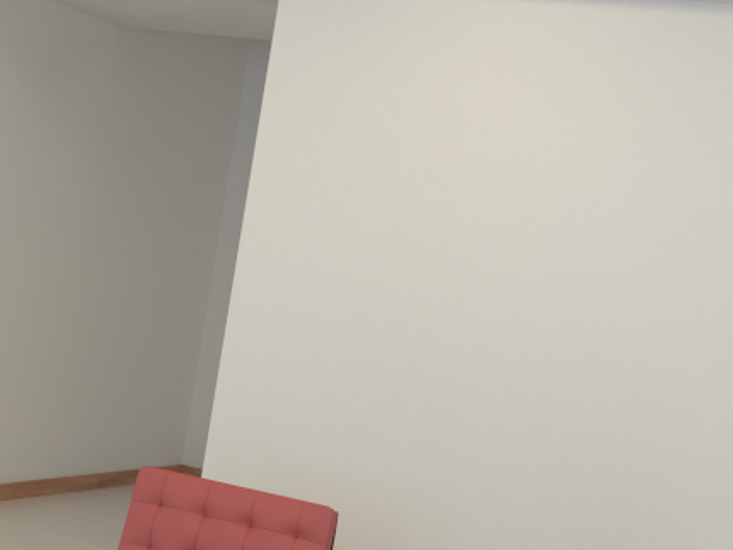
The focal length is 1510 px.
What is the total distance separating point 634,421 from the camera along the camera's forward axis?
5664 millimetres

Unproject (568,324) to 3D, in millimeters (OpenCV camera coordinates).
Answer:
(756, 182, 5776)

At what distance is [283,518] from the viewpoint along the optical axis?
486cm

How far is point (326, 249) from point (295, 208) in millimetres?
222

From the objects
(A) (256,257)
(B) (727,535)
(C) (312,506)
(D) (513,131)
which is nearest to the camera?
(C) (312,506)

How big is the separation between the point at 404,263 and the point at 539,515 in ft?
3.60

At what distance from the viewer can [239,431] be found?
6265 millimetres

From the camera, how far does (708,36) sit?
18.5 feet

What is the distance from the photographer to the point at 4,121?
7.82 meters

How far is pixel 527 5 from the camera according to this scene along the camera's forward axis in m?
5.90

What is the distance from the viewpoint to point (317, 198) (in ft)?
20.3

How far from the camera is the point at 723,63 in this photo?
561 centimetres

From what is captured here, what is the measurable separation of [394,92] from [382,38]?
23 cm

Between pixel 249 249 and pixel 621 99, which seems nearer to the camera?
pixel 621 99

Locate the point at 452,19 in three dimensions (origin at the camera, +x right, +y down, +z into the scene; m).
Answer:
(0.34, -1.02, 6.02)

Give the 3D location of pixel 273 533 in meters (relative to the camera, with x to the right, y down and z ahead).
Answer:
(-0.30, 0.82, 4.85)

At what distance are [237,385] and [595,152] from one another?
1754mm

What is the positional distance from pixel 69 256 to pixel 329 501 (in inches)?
122

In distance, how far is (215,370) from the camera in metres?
10.2

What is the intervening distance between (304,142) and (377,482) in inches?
55.7

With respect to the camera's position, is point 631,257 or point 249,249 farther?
point 249,249

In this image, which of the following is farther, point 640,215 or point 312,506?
point 640,215

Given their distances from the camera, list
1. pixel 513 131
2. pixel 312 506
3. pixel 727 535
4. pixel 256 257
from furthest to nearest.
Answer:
pixel 256 257 → pixel 513 131 → pixel 727 535 → pixel 312 506
